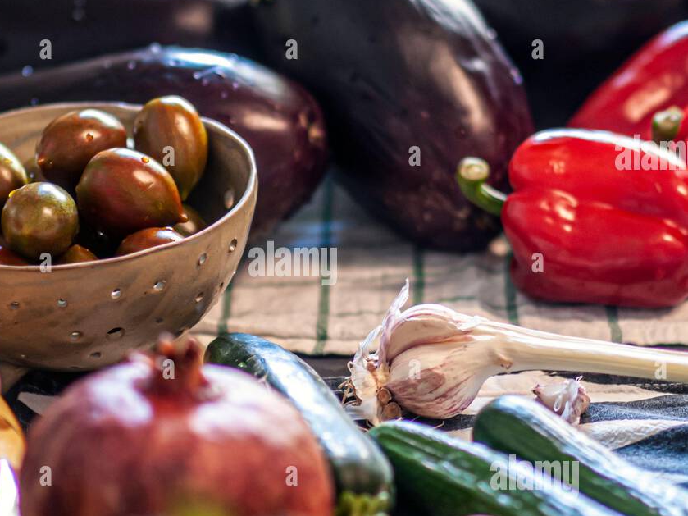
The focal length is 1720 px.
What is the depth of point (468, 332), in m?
0.594
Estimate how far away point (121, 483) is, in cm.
46.3
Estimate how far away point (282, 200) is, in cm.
71.6
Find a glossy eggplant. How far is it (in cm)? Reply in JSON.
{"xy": [388, 70], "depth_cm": 71.6}
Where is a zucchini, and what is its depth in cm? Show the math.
Location: (314, 412)
Opposite edges: (234, 334), (392, 500)
Span in pixels = sqrt((392 - 234)^2 + (500 - 334)^2) = 229 px
Physical span ≈ 7.3 cm
Depth = focal length * physical span / span in pixels = 1720 * 7.3 / 229 = 54.8 cm
